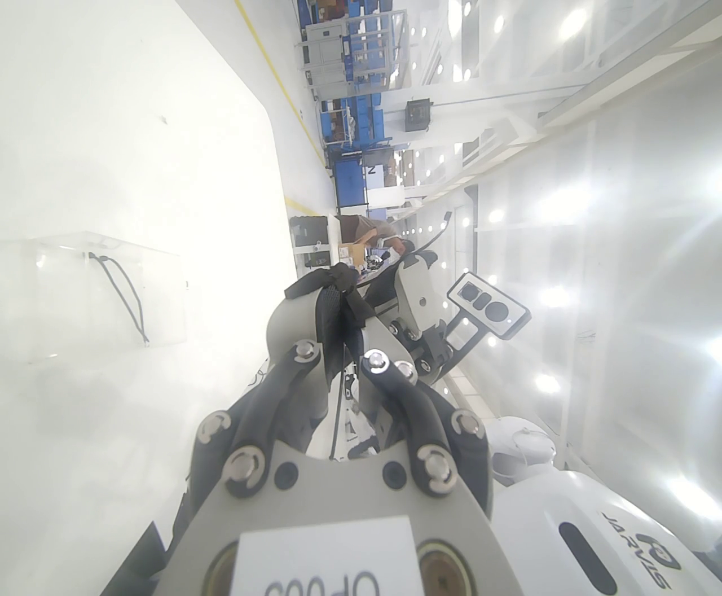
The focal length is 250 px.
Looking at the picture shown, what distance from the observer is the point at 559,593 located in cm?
29.5

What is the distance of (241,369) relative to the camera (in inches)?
17.72

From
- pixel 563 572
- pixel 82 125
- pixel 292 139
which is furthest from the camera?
pixel 292 139

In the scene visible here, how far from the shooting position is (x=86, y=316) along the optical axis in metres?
0.21

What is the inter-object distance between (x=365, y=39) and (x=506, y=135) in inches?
117.53

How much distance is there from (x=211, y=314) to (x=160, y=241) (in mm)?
124

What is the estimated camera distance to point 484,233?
218.03 inches

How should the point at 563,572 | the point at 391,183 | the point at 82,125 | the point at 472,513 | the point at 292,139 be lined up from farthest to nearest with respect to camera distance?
1. the point at 391,183
2. the point at 292,139
3. the point at 563,572
4. the point at 82,125
5. the point at 472,513

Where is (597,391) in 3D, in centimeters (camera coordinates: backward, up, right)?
(-352.2, -133.9, 350.3)

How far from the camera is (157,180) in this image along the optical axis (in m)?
0.30

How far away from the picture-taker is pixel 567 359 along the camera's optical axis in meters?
3.90

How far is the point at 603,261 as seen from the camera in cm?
339.5

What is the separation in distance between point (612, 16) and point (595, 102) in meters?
0.93

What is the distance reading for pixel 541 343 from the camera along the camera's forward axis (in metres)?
4.31

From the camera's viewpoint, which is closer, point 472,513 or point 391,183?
point 472,513

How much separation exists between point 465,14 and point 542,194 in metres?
3.67

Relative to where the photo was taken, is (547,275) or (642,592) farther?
(547,275)

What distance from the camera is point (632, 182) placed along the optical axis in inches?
120.99

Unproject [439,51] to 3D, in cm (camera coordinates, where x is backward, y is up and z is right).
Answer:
(-514.0, 498.6, 188.7)

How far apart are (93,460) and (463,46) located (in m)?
7.14

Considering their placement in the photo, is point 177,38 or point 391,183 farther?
point 391,183

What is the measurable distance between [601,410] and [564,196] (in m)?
3.15

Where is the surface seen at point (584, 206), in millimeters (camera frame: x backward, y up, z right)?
(-3605, 1277, 3399)
